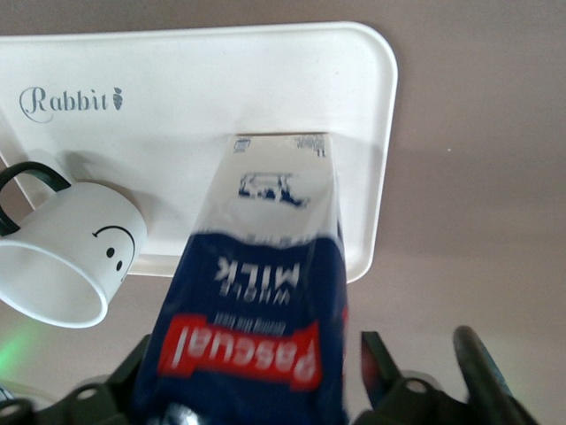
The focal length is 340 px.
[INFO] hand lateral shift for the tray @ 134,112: 9.9 centimeters to the left
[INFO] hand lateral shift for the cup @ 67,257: 13.5 centimeters to the left
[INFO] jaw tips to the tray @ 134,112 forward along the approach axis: 10.3 centimeters
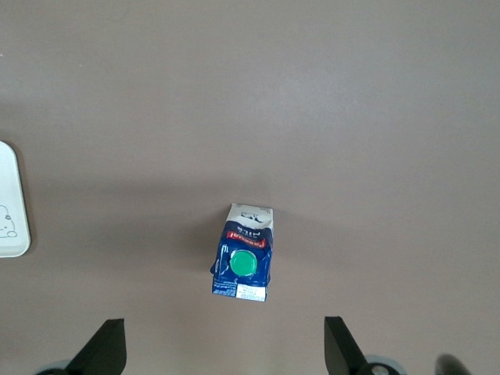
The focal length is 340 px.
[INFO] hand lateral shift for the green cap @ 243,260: 0.9 centimeters to the right
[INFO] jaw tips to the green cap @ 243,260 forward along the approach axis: 25.8 centimeters
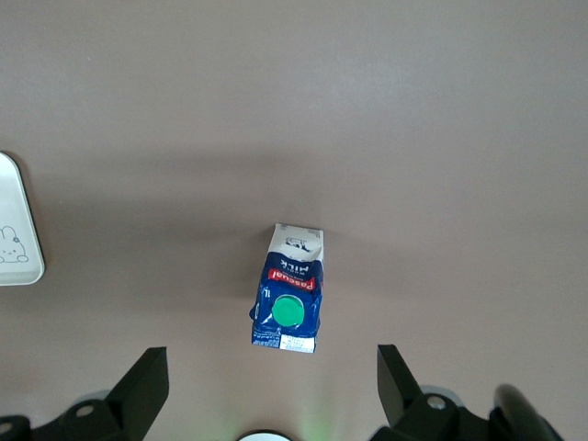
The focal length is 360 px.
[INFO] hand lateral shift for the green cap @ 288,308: 0.5 centimeters to the right
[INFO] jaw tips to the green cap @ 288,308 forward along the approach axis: 20.6 centimeters
